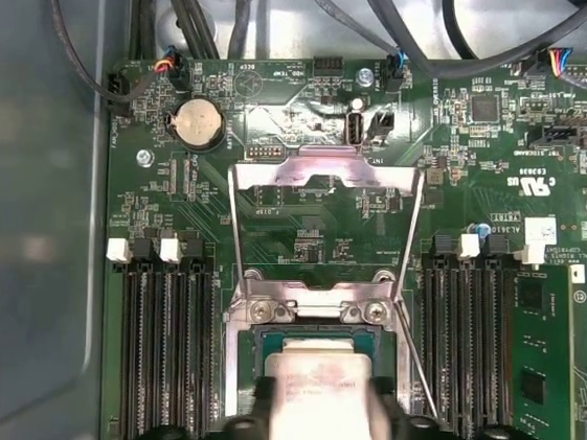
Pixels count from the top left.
**Question:** Please identify which of pixel (23, 370) and pixel (364, 106) is nearest the camera.
**Answer:** pixel (23, 370)

**Question:** At what distance from the camera does pixel (172, 287) appear? [millimetres] Just the number.
**Answer:** 171

**Question:** distance camera pixel (557, 208)
[millimetres] Just the number.
**Answer:** 173

